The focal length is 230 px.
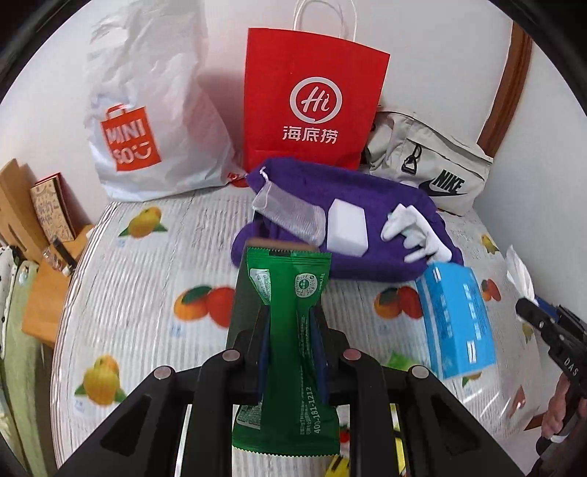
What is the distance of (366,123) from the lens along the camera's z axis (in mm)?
336

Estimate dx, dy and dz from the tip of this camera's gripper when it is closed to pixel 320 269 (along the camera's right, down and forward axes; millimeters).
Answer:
(18, -26, -1)

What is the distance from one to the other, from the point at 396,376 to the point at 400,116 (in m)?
0.43

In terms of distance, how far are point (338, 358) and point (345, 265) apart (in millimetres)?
201

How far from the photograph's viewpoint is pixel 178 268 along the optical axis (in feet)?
0.87

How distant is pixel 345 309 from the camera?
0.26 metres

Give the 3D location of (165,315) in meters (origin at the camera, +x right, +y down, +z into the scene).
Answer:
(-0.144, 0.069, 0.226)

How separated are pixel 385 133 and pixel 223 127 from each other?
30.4 cm

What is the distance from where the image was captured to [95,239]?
10.47 inches

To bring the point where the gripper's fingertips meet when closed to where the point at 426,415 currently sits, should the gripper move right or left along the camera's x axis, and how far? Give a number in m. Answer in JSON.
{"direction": "right", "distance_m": 0.040}

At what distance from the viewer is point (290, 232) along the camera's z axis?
0.29 meters

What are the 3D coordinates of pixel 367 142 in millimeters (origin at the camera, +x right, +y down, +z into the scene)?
(155, -225, 391)

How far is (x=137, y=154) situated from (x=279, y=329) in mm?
294

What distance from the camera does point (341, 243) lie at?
28.4 cm

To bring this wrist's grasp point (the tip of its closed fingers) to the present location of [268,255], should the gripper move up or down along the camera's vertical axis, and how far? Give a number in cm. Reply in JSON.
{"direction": "up", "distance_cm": 3.5}

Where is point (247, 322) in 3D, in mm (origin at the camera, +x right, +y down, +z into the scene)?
(-34, 55, 175)

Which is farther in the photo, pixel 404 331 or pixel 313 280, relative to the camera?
pixel 404 331

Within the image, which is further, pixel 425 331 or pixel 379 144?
pixel 379 144

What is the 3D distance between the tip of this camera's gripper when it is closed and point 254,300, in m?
0.06

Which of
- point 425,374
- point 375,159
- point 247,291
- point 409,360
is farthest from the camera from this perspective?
point 375,159

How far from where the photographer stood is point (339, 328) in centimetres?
24.8

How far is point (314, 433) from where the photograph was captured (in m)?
0.07

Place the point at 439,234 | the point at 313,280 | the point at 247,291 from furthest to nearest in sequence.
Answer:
the point at 439,234
the point at 247,291
the point at 313,280

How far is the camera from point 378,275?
0.28 metres

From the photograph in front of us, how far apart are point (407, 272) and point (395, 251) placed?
0.05 meters

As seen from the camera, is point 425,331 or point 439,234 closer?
point 425,331

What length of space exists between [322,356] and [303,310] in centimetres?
3.9
